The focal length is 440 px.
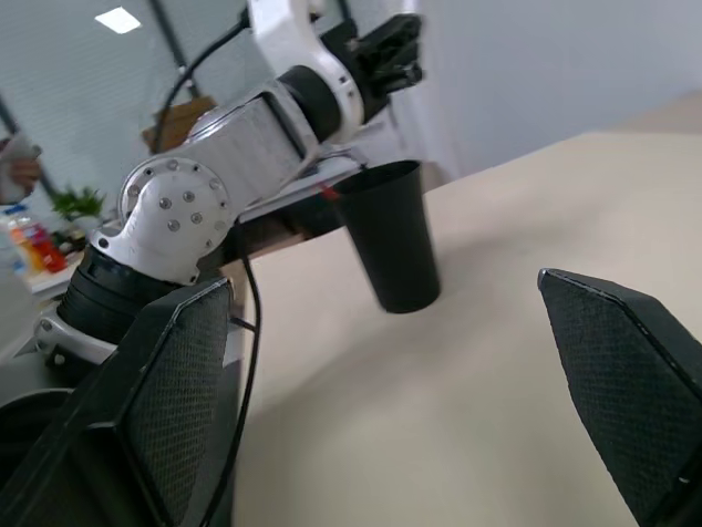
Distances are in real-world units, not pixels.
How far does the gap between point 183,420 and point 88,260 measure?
0.201 m

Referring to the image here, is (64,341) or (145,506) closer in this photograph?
(145,506)

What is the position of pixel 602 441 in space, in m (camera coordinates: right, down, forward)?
(0.046, 0.032, 0.079)

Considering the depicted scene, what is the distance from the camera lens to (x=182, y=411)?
7.0cm

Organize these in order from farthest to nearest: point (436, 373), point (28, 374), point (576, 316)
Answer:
point (436, 373), point (28, 374), point (576, 316)

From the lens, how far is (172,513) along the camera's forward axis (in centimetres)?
6.5

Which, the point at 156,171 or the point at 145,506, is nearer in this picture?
the point at 145,506

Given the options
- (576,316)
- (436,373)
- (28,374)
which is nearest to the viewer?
(576,316)

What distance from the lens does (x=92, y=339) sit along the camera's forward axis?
0.222m

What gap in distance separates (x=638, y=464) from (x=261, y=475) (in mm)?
239

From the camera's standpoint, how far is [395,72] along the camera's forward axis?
0.992 ft

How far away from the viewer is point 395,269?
0.356m

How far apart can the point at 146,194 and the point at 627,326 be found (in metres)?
0.218

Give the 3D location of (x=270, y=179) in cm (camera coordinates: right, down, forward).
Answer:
(-4.8, -5.0, 25.9)

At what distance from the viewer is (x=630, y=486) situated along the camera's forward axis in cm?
7.1

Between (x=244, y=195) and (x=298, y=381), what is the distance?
6.26 inches

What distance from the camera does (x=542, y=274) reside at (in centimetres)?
10.4

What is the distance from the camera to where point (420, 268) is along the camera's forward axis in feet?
1.176

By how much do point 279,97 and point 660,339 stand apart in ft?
0.769

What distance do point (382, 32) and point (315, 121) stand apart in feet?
0.285

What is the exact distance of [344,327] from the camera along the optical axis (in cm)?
39.2

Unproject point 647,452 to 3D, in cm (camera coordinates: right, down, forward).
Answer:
(4.5, 2.9, 6.7)
